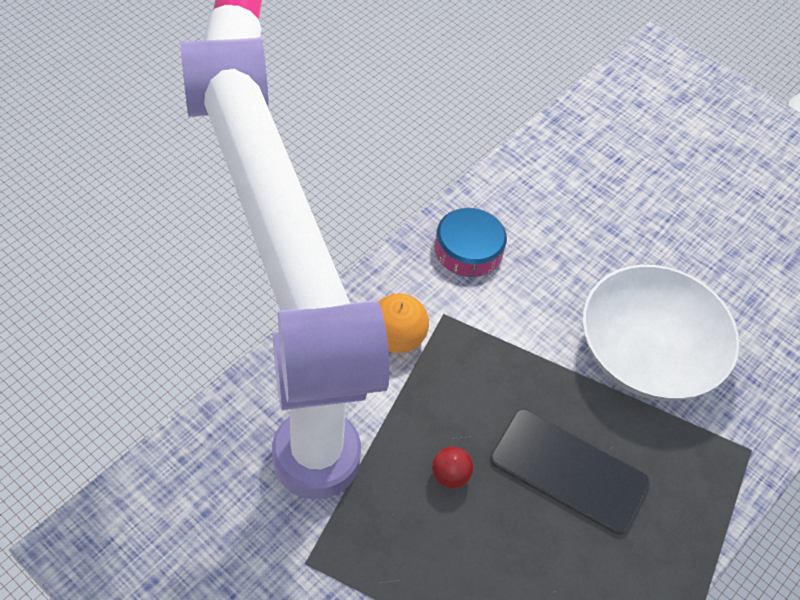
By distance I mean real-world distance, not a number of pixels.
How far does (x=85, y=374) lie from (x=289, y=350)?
1210 mm

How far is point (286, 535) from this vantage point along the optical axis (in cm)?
104.7

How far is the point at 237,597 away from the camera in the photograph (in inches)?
39.68

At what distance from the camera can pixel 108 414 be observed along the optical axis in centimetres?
181.5

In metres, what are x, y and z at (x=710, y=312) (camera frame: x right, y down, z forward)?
(0.358, 0.014, 1.195)

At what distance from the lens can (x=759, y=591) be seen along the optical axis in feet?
5.67

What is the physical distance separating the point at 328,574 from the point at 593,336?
15.86 inches

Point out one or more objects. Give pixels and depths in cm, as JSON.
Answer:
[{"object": "can", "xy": [470, 242], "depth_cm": 122.9}, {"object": "bowl", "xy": [660, 332], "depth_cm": 121.6}]

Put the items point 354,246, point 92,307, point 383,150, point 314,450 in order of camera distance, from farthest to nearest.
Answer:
point 383,150
point 354,246
point 92,307
point 314,450

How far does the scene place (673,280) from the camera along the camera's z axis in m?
1.21

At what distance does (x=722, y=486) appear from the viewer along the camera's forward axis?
1.11m

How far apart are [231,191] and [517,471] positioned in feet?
3.91

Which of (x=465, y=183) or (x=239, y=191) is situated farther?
(x=465, y=183)

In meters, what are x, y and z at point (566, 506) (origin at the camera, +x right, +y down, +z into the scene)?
(0.174, 0.216, 1.084)

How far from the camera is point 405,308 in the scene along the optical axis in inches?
44.75

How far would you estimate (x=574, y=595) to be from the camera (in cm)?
103.4

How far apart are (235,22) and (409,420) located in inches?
17.79

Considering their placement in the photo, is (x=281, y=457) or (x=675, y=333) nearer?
(x=281, y=457)
